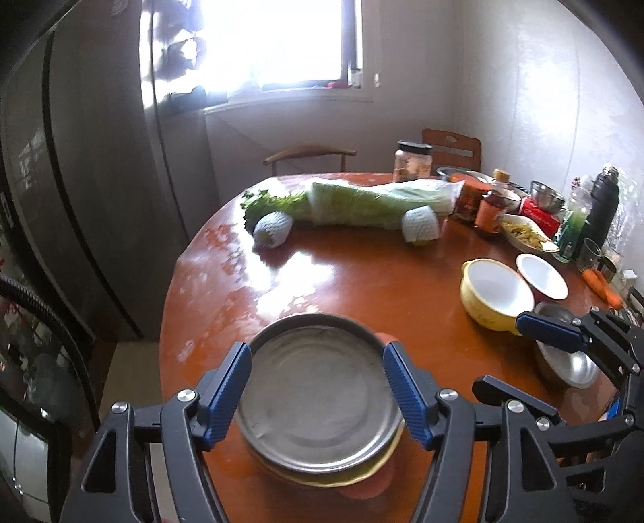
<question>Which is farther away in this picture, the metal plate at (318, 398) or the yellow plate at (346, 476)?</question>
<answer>Probably the metal plate.</answer>
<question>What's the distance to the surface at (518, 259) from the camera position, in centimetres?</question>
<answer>Depth: 29.4 centimetres.</answer>
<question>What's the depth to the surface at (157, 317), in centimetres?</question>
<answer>Its depth is about 98.0 centimetres.</answer>
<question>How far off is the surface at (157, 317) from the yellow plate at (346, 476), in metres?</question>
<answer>1.160 metres or so.</answer>
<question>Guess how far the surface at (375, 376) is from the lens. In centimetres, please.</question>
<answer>I'd say 20.0 centimetres.</answer>
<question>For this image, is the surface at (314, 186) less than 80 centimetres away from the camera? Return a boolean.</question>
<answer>true</answer>
